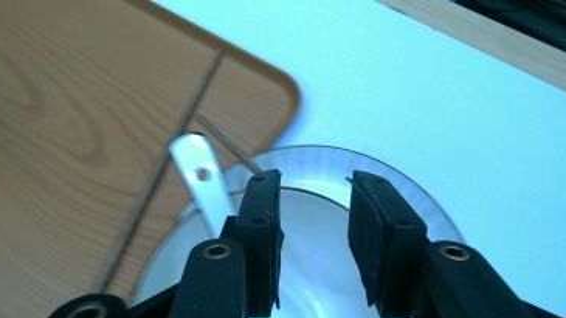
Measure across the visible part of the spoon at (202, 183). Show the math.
True size ≈ 1.6 cm
Endpoints: (189, 190), (222, 174)
Apparent size = √((222 - 189)² + (190 - 174)²) = 37 px
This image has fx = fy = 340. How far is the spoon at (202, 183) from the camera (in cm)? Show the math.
Distance from the camera = focal length × true size / apparent size = 340 × 1.6 / 37 = 14.7 cm
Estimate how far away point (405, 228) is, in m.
0.073
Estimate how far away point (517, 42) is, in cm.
35.2
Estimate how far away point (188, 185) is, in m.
0.149
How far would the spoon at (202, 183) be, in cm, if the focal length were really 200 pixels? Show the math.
Distance from the camera = focal length × true size / apparent size = 200 × 1.6 / 37 = 8.6 cm
